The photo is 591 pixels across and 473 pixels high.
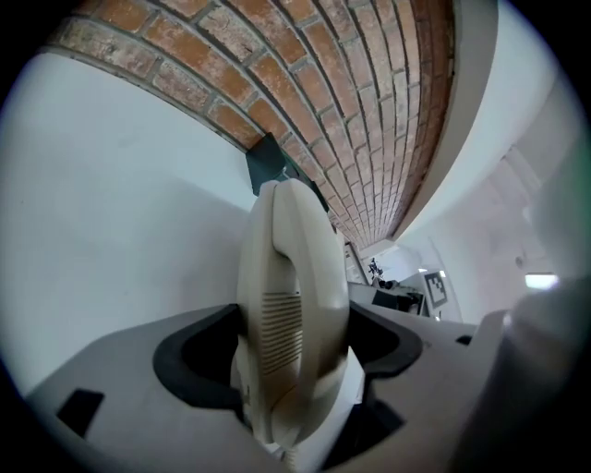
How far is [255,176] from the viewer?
0.844 ft

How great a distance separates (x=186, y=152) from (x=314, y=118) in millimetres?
284

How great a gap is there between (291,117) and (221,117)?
150 millimetres

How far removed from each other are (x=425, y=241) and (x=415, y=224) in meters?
1.744

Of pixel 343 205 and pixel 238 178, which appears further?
pixel 343 205

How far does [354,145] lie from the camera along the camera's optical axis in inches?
14.83

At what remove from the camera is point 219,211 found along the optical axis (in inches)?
6.56

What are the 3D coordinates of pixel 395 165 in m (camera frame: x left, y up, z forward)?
(-0.467, 0.330, 0.527)

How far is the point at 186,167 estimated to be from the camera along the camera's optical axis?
0.143m

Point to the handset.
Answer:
[291,315]

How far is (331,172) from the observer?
460 mm

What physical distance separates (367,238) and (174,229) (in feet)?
6.673

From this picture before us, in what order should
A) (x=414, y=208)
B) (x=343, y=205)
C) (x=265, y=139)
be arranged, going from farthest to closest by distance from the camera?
(x=414, y=208), (x=343, y=205), (x=265, y=139)

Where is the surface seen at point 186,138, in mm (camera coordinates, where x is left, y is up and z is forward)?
(170, 155, 159)

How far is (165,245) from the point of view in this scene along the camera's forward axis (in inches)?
3.78

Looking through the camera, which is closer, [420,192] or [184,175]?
[184,175]

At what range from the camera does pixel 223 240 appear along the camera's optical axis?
154 millimetres

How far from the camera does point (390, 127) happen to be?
0.330 metres
